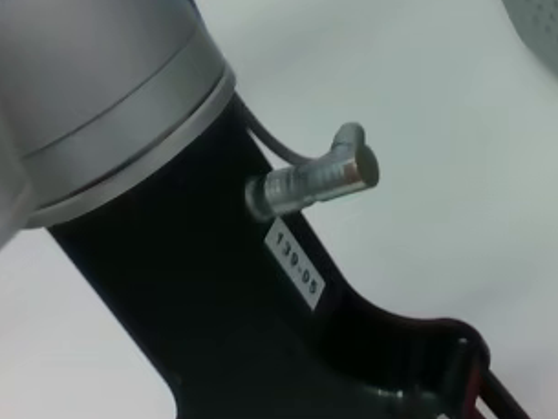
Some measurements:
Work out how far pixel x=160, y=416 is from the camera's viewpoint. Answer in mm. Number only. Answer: 407
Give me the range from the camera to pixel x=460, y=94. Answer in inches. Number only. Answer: 18.0
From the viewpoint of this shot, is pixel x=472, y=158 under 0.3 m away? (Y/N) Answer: N.
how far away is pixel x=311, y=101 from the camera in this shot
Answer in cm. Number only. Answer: 50.6
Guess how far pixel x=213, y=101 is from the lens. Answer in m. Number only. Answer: 0.223
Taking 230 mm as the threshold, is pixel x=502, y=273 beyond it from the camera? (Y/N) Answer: Y.
